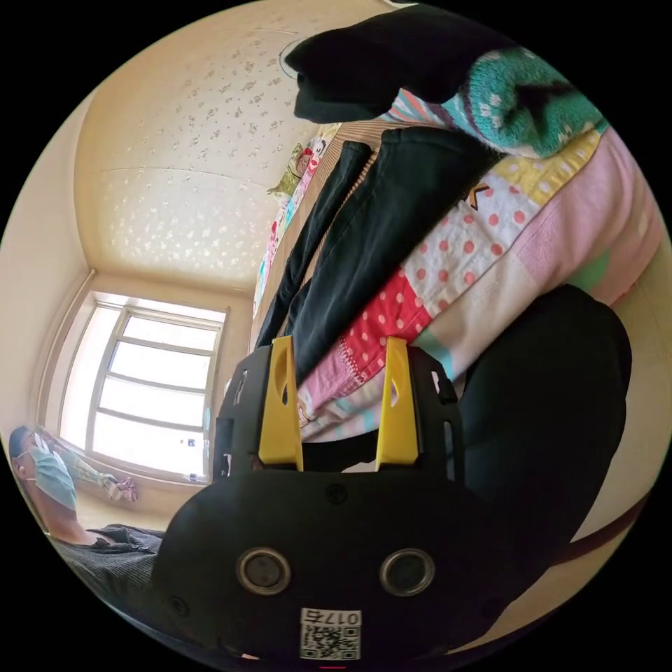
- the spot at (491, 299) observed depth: 10cm
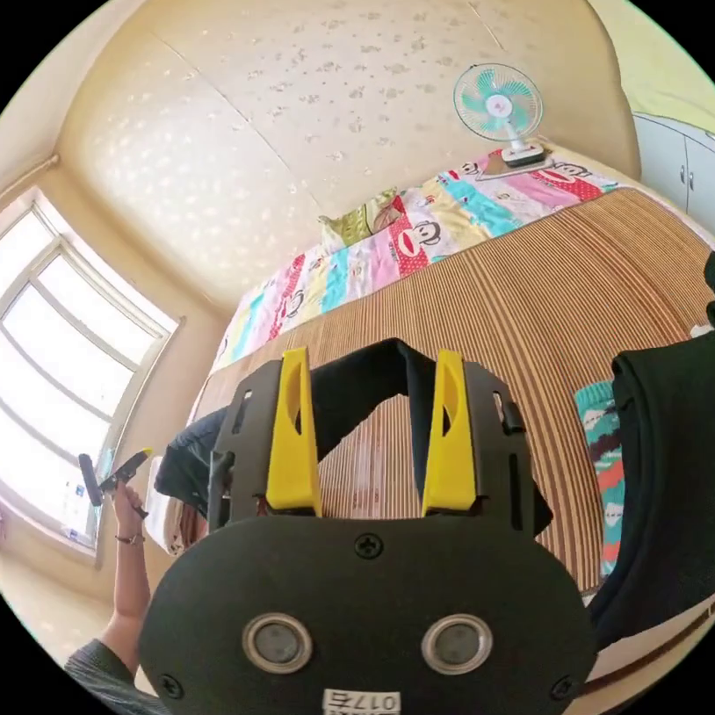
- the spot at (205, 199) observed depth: 111cm
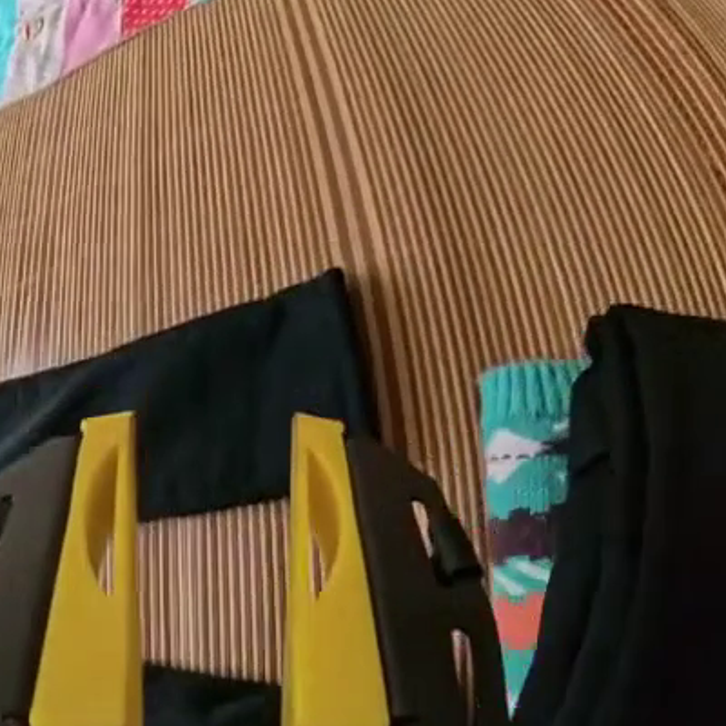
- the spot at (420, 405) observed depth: 31cm
